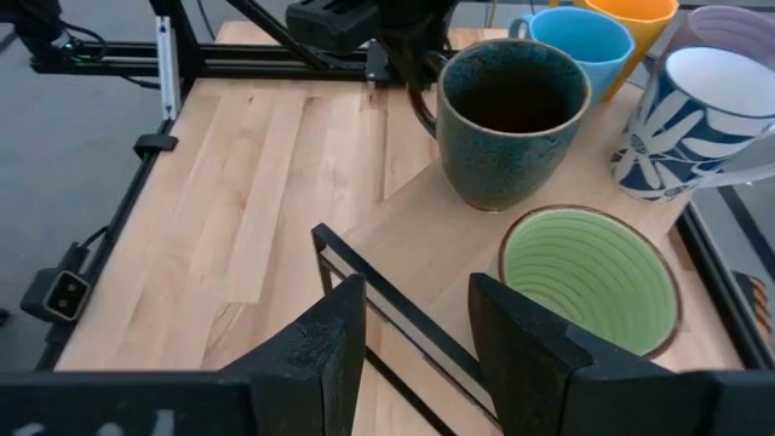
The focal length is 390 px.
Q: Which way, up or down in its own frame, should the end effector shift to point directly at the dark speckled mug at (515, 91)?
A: up
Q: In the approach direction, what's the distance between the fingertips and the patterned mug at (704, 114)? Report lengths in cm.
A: 18.2 cm
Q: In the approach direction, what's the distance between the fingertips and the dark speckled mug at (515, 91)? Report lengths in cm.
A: 23.0 cm
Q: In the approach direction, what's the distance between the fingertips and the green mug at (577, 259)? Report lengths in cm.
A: 11.1 cm
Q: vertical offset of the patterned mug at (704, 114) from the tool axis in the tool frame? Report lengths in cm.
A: 3.0 cm up
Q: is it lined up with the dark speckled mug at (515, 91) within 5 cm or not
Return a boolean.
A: false
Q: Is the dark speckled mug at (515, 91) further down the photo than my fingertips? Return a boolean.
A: false
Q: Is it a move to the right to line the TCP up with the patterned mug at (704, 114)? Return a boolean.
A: true
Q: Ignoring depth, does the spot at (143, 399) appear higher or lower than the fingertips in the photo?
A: lower
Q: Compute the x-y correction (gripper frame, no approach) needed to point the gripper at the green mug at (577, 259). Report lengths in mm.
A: 103 mm right; 46 mm down
